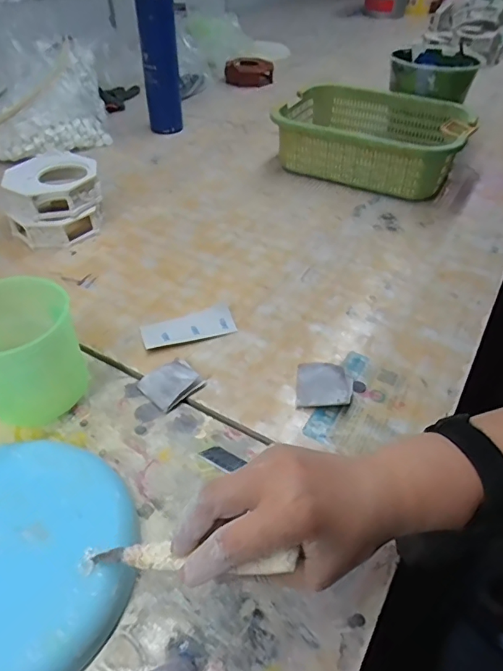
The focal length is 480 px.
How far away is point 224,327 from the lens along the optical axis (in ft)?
1.704

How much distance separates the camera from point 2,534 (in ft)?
1.096

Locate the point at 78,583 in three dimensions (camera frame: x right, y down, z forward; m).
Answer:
(-0.111, 0.160, 0.310)

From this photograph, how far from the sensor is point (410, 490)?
27.8 centimetres

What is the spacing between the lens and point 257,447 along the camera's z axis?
0.413m

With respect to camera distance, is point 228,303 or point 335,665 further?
point 228,303

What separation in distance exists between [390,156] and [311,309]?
0.303 meters

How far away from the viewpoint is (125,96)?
1.048 metres

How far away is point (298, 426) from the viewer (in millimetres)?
428

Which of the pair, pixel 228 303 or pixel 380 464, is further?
pixel 228 303

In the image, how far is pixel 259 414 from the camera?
1.427 ft

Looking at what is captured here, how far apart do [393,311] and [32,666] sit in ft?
1.491

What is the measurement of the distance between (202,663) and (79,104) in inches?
33.91

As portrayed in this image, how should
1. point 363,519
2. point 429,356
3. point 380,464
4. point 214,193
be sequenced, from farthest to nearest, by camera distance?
point 214,193, point 429,356, point 380,464, point 363,519

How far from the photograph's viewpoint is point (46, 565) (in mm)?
318

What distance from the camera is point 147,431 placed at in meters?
0.425

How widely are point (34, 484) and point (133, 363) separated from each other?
15.2cm

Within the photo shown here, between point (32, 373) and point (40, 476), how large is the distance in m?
0.086

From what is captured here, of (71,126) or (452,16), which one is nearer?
(71,126)

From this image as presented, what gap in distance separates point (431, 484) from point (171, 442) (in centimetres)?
22.2

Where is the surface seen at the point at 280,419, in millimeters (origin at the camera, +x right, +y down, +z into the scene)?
(26, 76, 432)

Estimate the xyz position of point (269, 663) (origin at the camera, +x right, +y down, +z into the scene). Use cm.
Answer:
(1.1, 20.5, 30.0)

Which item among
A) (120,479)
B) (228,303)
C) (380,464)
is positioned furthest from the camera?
(228,303)
